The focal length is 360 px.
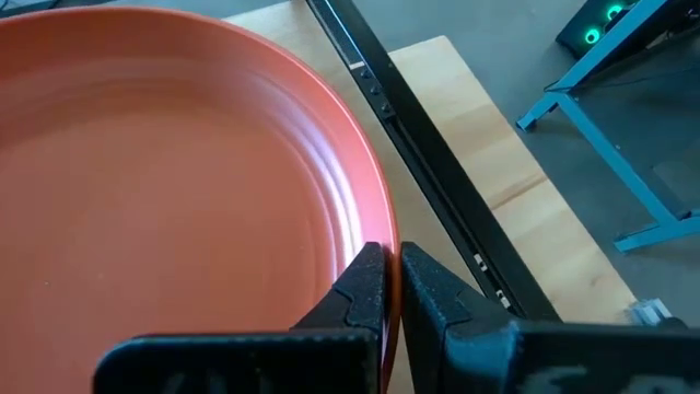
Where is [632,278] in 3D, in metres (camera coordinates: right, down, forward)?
(0.951, 0.280, 1.219)

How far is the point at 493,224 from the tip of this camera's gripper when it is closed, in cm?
4.4

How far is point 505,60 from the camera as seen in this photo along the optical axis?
5.054 ft

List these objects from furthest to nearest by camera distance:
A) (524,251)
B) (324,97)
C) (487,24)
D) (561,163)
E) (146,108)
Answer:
(487,24) → (561,163) → (524,251) → (146,108) → (324,97)

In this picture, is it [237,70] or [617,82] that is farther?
[617,82]

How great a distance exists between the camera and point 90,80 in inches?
5.77

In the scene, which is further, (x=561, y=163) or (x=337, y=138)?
(x=561, y=163)

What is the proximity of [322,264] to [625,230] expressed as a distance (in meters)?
1.517

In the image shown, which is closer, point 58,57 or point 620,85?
point 58,57

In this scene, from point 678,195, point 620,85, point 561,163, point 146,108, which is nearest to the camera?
point 146,108

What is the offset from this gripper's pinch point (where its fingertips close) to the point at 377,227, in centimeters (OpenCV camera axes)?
(-0.4, -0.9, 0.6)

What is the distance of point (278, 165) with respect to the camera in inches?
5.79

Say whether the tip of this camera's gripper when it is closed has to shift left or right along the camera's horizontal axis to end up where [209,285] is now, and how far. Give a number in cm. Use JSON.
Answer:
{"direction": "left", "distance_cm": 6.6}

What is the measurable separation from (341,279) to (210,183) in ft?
0.301

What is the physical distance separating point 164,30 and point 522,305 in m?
0.169

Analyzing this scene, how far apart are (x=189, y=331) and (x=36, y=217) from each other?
2.88 inches

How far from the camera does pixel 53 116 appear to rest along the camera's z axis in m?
0.144

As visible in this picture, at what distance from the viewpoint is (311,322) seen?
61mm

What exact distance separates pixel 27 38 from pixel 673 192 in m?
1.407

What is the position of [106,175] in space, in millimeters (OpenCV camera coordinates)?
(-101, -9, 142)

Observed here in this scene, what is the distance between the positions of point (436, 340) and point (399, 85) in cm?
11.0

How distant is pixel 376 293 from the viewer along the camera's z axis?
0.235 feet

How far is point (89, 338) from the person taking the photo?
0.122 meters

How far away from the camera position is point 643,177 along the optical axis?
1.060 meters

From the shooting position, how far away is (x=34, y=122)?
0.465ft

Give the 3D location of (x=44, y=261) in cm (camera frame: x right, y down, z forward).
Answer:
(-11.4, 2.3, 12.8)

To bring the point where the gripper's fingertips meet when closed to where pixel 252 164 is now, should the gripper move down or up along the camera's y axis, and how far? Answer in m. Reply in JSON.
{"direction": "up", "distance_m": 0.032}
